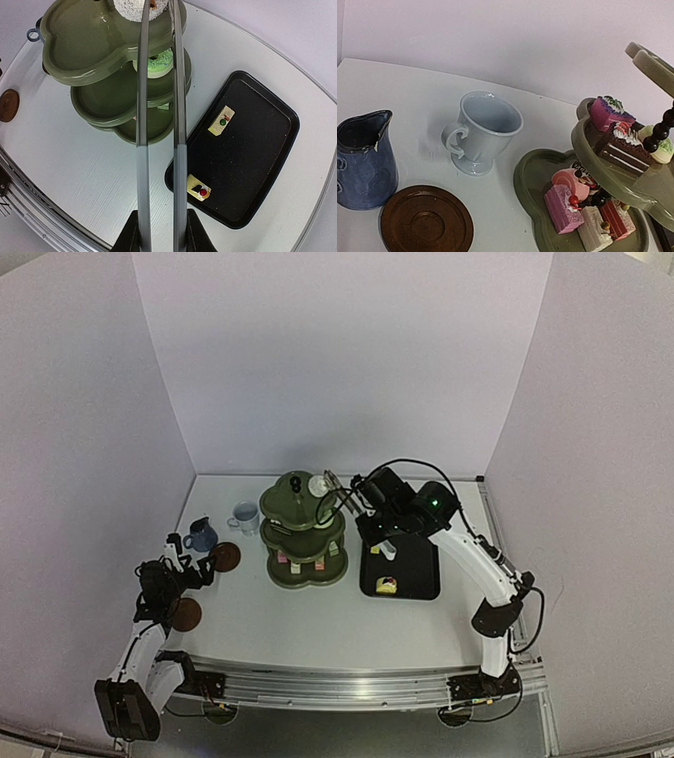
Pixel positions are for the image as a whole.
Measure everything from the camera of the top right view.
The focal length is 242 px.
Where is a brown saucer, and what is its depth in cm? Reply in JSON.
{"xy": [427, 228], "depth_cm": 26.6}
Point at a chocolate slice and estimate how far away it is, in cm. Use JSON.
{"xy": [622, 150], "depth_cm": 24.8}
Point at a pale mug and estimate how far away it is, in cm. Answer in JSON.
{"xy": [482, 132], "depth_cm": 28.4}
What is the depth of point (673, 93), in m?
0.164
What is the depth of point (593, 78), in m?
0.595
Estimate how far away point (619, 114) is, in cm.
29.8
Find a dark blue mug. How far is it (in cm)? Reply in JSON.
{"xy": [357, 165], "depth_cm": 21.8}
